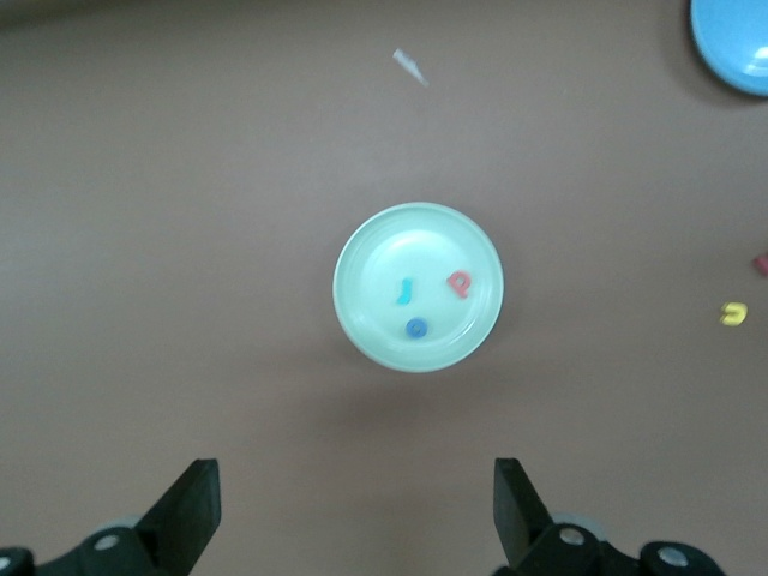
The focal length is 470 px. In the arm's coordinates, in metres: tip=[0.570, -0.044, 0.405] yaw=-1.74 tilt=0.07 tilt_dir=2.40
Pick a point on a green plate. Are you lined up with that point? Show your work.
Green plate: pixel (384, 247)
Spot straight below the gripper: (392, 295)
Gap right in the picture ~ -0.009 m
Gap up in the picture ~ 0.056 m
Picture right, in the arm's axes = (cos(yaw), sin(yaw)) = (cos(-1.74), sin(-1.74)) = (-0.168, -0.986)
Picture up, in the arm's axes = (-sin(yaw), cos(yaw)) = (0.986, -0.168)
Move = gap right * picture right + gap up * picture up = -0.009 * (-0.168, -0.986) + 0.056 * (0.986, -0.168) = (0.057, -0.001) m
New position = tip + move = (0.570, -0.044) + (0.057, -0.001) = (0.627, -0.045) m
Length of the move = sqrt(0.057**2 + (-0.001)**2) = 0.057 m
Lined up (within 0.02 m)? 0.057 >= 0.02, so no
